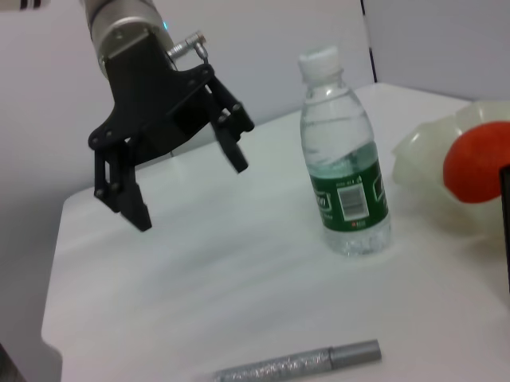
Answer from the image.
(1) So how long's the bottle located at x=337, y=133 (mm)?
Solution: 175 mm.
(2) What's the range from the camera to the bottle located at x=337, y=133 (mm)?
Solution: 375 mm.
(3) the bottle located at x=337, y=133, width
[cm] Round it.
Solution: 6 cm.
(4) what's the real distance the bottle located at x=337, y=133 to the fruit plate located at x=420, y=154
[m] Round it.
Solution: 0.15 m.
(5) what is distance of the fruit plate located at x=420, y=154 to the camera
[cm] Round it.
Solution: 48 cm.
